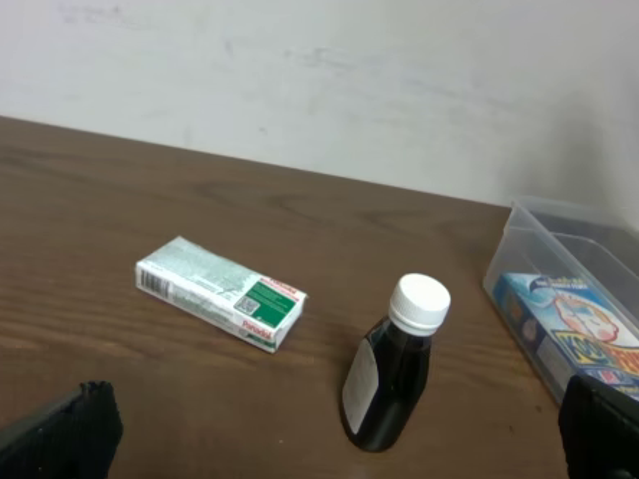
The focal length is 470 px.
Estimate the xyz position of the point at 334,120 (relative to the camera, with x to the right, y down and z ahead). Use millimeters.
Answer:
(19, -150, 588)

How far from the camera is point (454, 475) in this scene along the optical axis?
28.8cm

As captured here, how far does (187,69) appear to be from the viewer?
0.540 metres

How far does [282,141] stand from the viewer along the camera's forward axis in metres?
0.599

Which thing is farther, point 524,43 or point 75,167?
point 524,43

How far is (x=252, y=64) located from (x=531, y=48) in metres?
0.336

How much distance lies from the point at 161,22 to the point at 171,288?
0.326 meters

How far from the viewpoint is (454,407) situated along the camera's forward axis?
13.20 inches

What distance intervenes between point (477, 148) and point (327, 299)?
348 millimetres

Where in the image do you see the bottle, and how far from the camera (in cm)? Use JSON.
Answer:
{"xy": [390, 366], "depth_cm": 25.9}

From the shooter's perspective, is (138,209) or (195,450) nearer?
(195,450)

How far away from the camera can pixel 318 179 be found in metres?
0.617

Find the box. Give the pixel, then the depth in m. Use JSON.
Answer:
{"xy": [219, 292], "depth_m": 0.339}

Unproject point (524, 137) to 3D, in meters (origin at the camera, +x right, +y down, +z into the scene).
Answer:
(0.277, -0.138, 0.623)

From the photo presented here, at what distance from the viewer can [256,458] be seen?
269mm

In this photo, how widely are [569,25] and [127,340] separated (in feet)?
1.911

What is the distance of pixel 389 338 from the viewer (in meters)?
0.258

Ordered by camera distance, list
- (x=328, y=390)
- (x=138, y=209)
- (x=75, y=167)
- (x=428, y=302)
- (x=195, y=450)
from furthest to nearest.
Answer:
(x=75, y=167) → (x=138, y=209) → (x=328, y=390) → (x=195, y=450) → (x=428, y=302)

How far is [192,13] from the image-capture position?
507 millimetres
